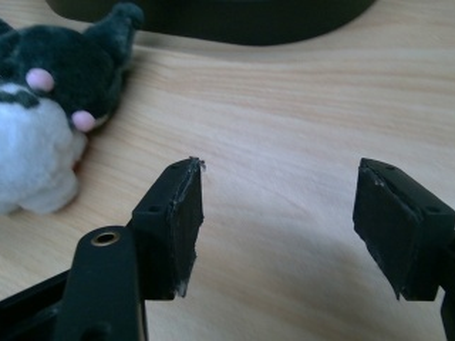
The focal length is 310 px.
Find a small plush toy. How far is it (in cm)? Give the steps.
Position in the image: (41, 78)
Opposite edges: (1, 213), (58, 27)
Span in the image = √((58 - 1)² + (213 - 27)²) = 195 px
True span ≈ 9.4 cm
Distance from the camera = focal length × true span / span in the image = 310 × 9.4 / 195 = 14.9 cm
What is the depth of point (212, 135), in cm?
16.0
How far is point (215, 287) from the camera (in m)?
0.12
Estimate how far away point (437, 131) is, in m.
0.14
